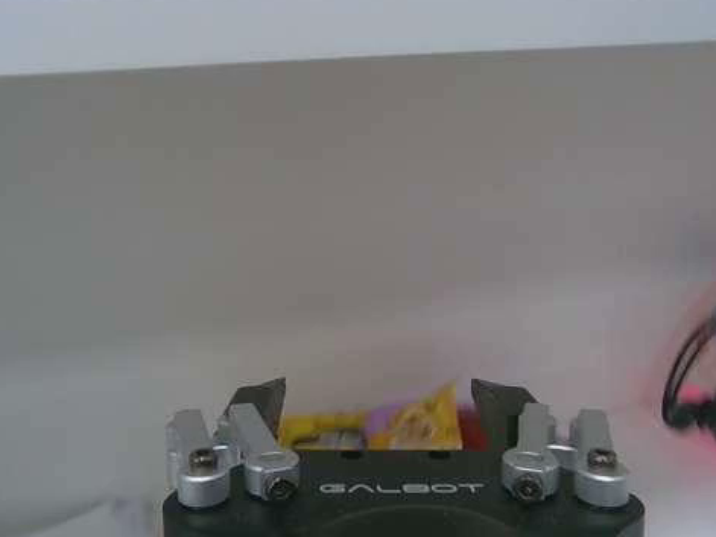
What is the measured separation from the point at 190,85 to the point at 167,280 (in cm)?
12.8

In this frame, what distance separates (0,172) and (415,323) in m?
0.296

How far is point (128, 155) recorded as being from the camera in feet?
1.189

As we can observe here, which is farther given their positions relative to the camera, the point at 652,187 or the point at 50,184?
the point at 652,187

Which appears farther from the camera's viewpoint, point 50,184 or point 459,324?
point 459,324

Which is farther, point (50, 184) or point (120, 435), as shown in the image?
point (120, 435)

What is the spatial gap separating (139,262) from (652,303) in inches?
16.50

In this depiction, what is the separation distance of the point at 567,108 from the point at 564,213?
0.261ft

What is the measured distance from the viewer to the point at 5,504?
421 millimetres

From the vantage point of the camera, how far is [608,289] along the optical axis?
0.496m

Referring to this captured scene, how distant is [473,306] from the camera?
1.526 ft

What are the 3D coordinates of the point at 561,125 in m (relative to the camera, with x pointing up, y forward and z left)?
(0.104, 0.433, -0.148)

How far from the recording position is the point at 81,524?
15.93 inches

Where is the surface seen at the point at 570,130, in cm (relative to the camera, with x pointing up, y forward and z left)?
(10.2, 43.6, -15.6)

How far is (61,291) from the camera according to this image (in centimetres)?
38.0

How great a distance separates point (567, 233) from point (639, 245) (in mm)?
72

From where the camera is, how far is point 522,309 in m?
0.479

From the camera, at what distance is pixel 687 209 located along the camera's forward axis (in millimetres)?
491

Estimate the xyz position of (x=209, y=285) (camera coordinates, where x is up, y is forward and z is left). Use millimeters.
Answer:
(-12, 404, 102)

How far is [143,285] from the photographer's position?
39.2cm

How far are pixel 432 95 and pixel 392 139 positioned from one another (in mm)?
40
